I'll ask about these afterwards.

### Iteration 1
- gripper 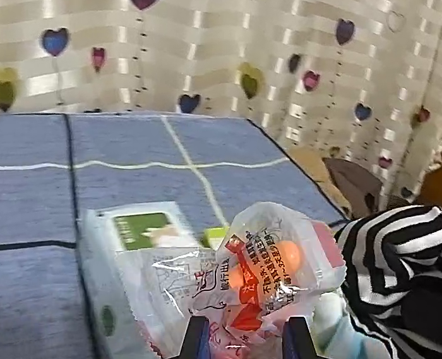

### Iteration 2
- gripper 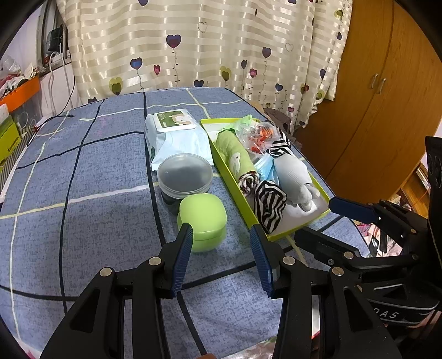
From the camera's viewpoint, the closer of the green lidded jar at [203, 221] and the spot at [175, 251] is the spot at [175, 251].
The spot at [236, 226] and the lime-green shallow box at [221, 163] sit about 10 cm from each other.
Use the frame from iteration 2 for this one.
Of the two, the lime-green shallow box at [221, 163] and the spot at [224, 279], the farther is the lime-green shallow box at [221, 163].
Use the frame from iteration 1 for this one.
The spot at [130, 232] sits 30 cm from the camera.
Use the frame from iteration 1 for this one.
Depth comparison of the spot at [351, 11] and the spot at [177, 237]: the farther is the spot at [351, 11].
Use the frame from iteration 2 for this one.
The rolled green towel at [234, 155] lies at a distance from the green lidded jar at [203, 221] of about 13 cm.
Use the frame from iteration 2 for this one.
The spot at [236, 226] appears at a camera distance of 23 cm.
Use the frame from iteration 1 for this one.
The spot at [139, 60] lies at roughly 70 cm from the camera.
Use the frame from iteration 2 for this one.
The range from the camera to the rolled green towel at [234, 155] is 26 cm.
